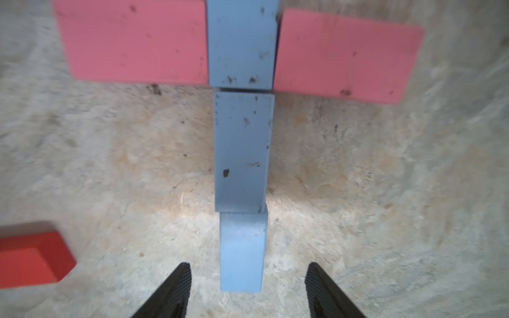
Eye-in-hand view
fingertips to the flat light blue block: 0.7 inches
